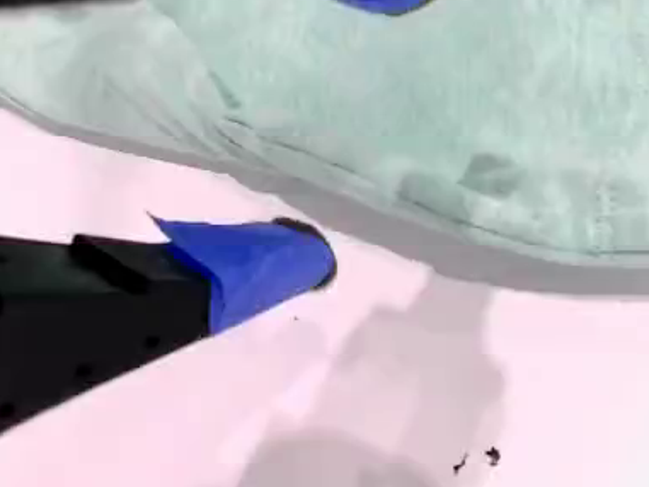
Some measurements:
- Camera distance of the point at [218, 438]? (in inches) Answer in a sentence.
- The point at [218, 438] appears at a camera distance of 6.8 inches.
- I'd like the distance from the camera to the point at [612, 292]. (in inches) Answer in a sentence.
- From the lens, the point at [612, 292] is about 5.0 inches away.
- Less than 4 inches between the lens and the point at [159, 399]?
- no
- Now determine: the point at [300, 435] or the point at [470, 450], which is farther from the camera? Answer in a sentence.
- Between the point at [300, 435] and the point at [470, 450], the greater distance from the camera belongs to the point at [300, 435].
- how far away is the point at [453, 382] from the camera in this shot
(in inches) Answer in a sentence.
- Measured from the camera, the point at [453, 382] is 5.6 inches away.
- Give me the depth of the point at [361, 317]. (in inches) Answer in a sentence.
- The camera sees the point at [361, 317] at a depth of 6.3 inches.
